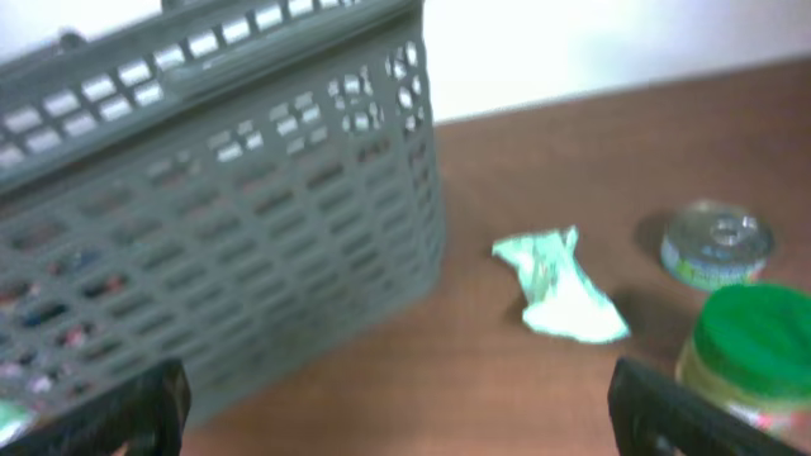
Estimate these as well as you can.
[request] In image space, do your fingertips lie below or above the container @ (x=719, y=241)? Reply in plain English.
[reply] The fingertips appear below the container @ (x=719, y=241) in the photo.
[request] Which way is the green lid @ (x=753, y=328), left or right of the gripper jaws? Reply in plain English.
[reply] The lateral correction needed for the green lid @ (x=753, y=328) is to the right.
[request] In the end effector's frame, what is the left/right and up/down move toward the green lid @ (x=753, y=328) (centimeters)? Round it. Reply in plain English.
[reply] In the end effector's frame, pointing the fingers straight at the green lid @ (x=753, y=328) calls for a shift of 20 cm right and 8 cm down.
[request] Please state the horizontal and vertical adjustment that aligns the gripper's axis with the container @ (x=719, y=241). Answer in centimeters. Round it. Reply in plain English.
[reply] The in-plane displacement from the gripper axis to the container @ (x=719, y=241) amounts to 26 cm right and 8 cm down.
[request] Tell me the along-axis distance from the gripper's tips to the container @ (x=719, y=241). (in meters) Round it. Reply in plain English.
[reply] The fingertips would come level with the container @ (x=719, y=241) after a forward move of 0.23 m.
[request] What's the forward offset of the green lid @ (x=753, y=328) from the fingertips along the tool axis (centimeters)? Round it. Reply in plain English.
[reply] Depth-wise, along the approach, the green lid @ (x=753, y=328) lies in front of the fingers by 12 cm.
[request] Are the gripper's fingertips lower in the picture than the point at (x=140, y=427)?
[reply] No.
